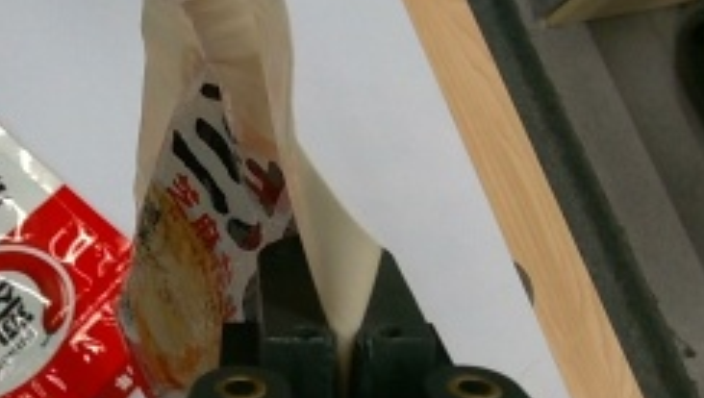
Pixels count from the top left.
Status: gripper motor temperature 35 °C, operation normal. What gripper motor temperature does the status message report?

The reported gripper motor temperature is 35 °C.

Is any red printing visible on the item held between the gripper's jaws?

Yes, there are red printed characters on the held item.

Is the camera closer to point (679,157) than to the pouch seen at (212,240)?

no

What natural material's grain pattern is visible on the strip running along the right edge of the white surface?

Wood

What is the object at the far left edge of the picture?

A shiny red and white packet

